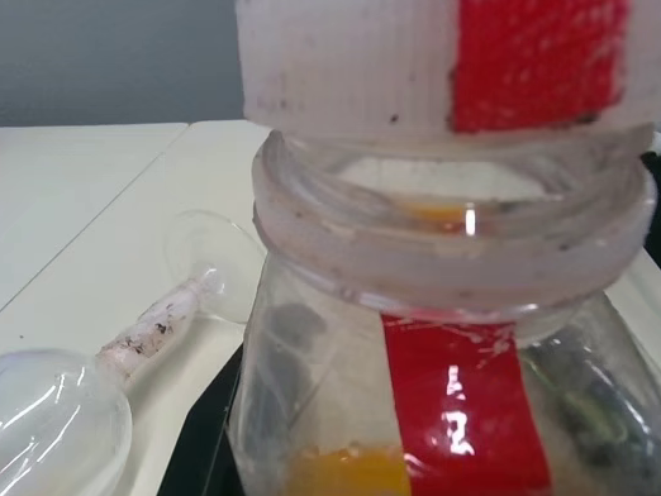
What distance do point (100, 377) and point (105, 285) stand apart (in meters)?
0.14

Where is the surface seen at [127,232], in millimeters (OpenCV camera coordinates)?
(-158, -12, 398)

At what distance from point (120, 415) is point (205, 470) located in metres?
0.17

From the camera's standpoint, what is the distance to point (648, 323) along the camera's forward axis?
0.864ft

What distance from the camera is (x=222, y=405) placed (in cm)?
6.9

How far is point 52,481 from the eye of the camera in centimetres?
18.5

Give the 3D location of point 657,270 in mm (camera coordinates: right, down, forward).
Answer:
(204, 14, 299)

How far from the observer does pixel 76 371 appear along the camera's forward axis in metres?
0.20

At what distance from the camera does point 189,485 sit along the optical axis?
0.06 m

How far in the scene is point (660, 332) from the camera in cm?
25.8

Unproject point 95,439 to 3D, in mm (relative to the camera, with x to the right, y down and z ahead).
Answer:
(-93, 76, 198)

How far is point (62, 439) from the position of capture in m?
0.19

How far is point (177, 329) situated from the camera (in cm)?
23.8

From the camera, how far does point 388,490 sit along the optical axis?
62 millimetres
